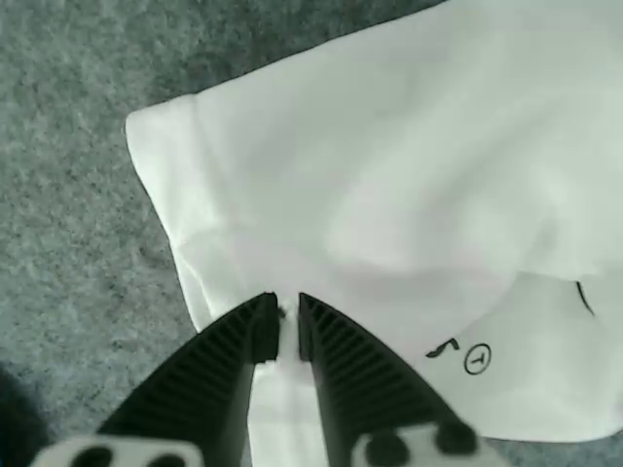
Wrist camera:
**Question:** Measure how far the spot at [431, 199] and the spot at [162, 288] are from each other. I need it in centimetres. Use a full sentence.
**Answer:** The direct distance between the spot at [431, 199] and the spot at [162, 288] works out to 9.9 centimetres.

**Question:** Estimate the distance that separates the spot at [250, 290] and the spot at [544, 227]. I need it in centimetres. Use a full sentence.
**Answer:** Going straight from the spot at [250, 290] to the spot at [544, 227] covers 9.8 centimetres.

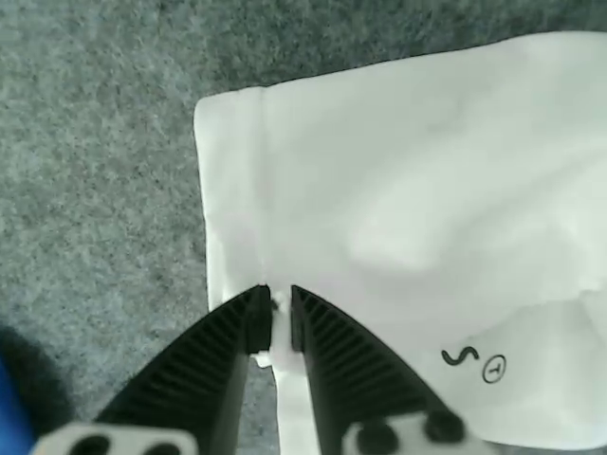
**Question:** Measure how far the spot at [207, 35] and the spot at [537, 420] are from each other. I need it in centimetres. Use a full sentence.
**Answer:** The direct distance between the spot at [207, 35] and the spot at [537, 420] works out to 17.8 centimetres.

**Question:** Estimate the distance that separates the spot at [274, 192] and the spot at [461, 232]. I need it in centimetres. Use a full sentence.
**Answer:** Going straight from the spot at [274, 192] to the spot at [461, 232] covers 6.4 centimetres.

